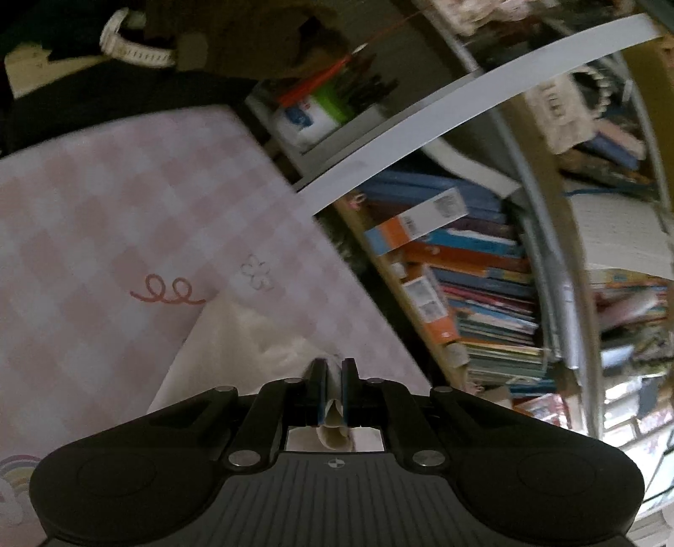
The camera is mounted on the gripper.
Which is nearer to the camera, would you say: pixel (x=246, y=321) or pixel (x=327, y=97)?
pixel (x=246, y=321)
Camera distance of the white cloth seen at (x=236, y=336)? Use cm.
25.6 centimetres
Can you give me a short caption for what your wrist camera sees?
A black gripper holds a pale cloth over a pink checked surface beside a crowded bookshelf.
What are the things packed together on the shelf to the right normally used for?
Reading
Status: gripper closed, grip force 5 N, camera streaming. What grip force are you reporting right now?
My reported grip force is 5 N.
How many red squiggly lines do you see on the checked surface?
There is one red squiggly line.
